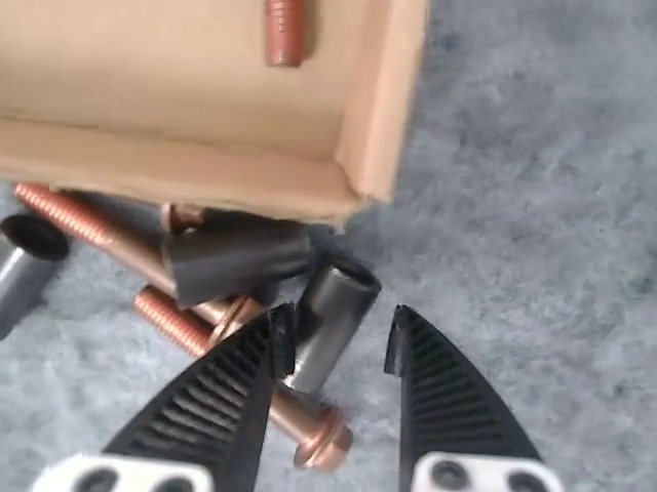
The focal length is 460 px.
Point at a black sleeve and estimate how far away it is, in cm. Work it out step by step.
Position in the image: (239, 263)
Edges: (172, 274), (308, 238)
Size in pixels = √((308 - 172)² + (274 - 238)²) = 141 px
True size ≈ 3.4 cm
Distance = focal length × true size / size in pixels = 460 × 3.4 / 141 = 11.1 cm
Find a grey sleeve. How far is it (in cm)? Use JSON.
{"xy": [331, 304], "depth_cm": 11.9}
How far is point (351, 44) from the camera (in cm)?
11.5
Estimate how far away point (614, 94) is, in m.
0.118
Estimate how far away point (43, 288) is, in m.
0.132
